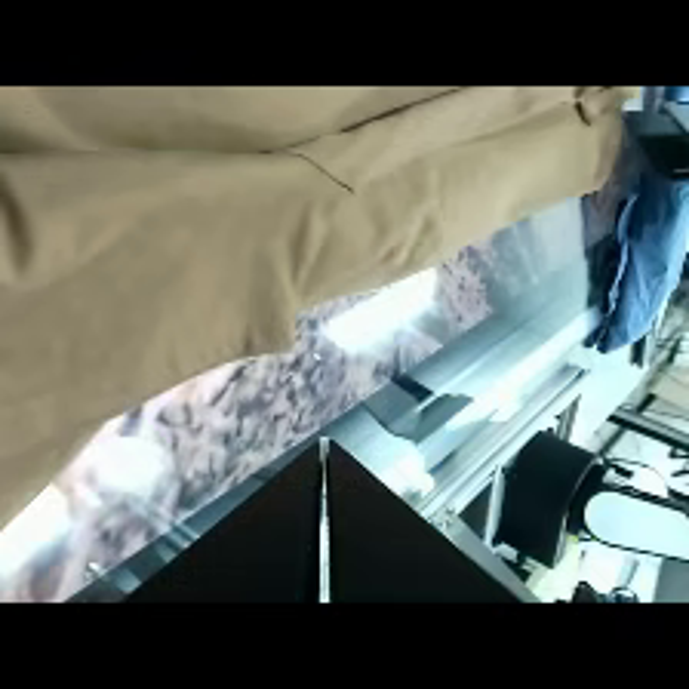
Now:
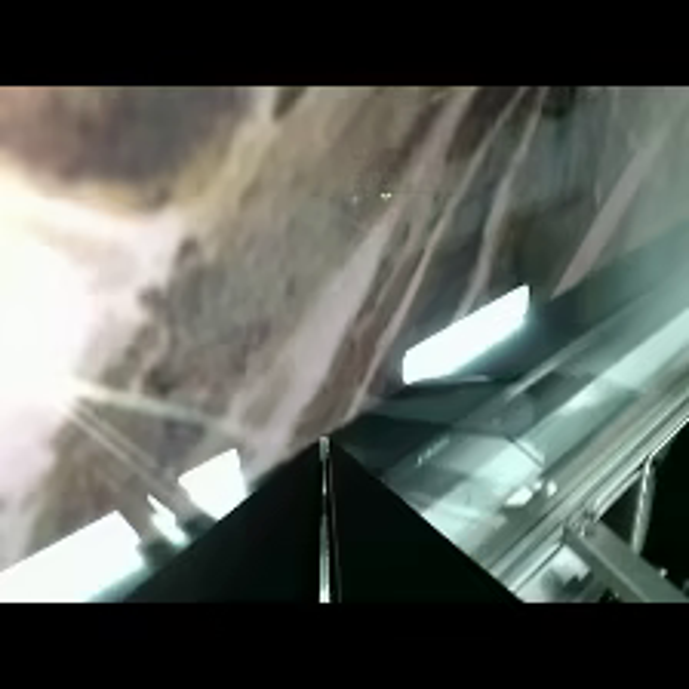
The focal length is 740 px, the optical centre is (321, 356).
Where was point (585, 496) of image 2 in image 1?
[449, 496]
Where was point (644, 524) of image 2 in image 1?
[496, 512]
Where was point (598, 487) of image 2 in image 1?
[459, 489]
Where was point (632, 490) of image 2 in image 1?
[484, 493]
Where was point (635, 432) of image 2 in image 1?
[491, 445]
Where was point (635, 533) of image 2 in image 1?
[489, 520]
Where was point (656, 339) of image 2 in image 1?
[508, 377]
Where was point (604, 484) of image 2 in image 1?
[464, 487]
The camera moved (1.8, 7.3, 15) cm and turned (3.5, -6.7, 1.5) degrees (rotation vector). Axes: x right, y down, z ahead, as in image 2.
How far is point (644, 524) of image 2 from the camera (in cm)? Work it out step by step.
Same point in image 1: (496, 512)
Lens distortion: small
Corrected for the turn = (496, 512) rotated by (-3.5, 6.7, -1.5) degrees = (599, 560)
Parallax in x = 599 − 644 = -45 px
Pixels from centre = 599 − 321 = 278 px
Depth = (focal length × move right − pixels from centre × move ahead) / parallax = (740 × 1.8 − 278 × 15) / (-45) = (1332 − 4170) / (-45) = -2838 / (-45) = 63.1 cm
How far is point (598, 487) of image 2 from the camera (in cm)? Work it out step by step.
Same point in image 1: (459, 489)
Lens distortion: small
Corrected for the turn = (459, 489) rotated by (-3.5, 6.7, -1.5) degrees = (558, 536)
Parallax in y = 536 − 487 = 49 px
Pixels from centre = 536 − 356 = 180 px
Depth = (focal length × move down − pixels from centre × move ahead) / parallax = (740 × 7.3 − 180 × 15) / 49 = (5402 − 2700) / 49 = 2702 / 49 = 55.1 cm
